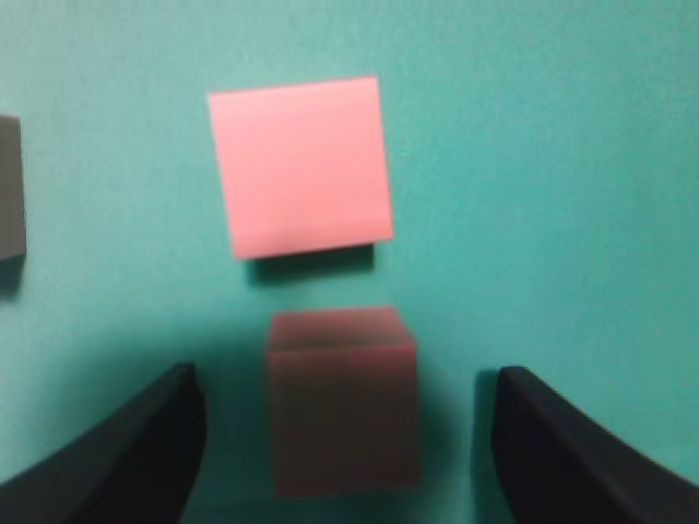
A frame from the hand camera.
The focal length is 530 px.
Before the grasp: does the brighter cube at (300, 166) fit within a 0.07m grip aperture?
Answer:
Yes
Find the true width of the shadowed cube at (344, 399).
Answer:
0.028m
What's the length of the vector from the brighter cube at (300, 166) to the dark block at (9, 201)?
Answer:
0.066m
